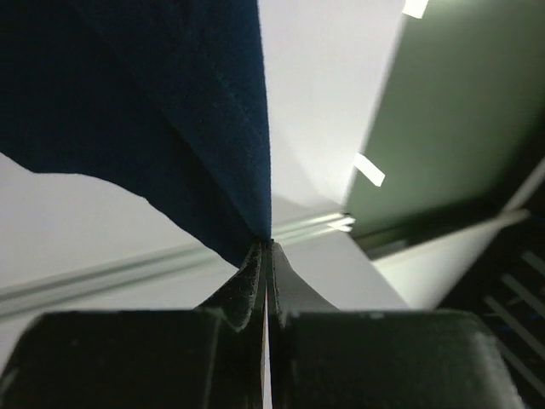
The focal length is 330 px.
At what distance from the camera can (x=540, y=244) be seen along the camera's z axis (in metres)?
1.416

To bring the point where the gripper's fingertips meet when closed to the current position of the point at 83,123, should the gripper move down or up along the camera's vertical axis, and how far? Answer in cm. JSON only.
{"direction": "up", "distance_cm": 6.1}

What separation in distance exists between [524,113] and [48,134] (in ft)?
4.496

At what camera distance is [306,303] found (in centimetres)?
8.3

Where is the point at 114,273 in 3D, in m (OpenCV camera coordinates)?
(-0.205, 0.090, 0.434)

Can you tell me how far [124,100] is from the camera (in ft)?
0.522

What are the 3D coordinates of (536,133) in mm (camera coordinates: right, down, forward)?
(993, -270, 1233)

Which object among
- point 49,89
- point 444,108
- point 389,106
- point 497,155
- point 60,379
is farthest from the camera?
point 497,155

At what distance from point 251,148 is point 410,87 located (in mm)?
768

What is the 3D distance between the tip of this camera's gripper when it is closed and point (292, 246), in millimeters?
405

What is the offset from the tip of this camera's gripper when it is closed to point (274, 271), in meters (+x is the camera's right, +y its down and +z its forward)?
(0.003, 0.001, -0.040)

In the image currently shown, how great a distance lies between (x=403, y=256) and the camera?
112.9cm

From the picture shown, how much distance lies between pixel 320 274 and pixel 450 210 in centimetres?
101.2

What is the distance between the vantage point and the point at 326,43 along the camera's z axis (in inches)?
15.01

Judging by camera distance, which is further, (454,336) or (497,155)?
(497,155)

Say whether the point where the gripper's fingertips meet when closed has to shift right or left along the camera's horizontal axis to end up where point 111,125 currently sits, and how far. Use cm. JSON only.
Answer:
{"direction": "left", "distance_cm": 7.7}

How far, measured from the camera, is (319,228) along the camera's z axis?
57.0 centimetres

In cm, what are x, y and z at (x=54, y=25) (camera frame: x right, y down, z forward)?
(-9.7, -8.0, 14.6)

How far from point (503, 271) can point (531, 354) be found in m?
0.375

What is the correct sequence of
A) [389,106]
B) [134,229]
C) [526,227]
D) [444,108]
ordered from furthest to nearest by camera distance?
[526,227], [444,108], [389,106], [134,229]

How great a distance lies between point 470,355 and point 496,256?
191.2cm

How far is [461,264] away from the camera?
1502 mm

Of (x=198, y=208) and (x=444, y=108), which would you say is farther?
(x=444, y=108)

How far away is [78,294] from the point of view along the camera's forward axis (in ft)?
1.353

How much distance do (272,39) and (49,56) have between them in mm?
248

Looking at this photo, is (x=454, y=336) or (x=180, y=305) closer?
(x=454, y=336)

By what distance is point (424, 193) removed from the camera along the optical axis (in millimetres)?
1130
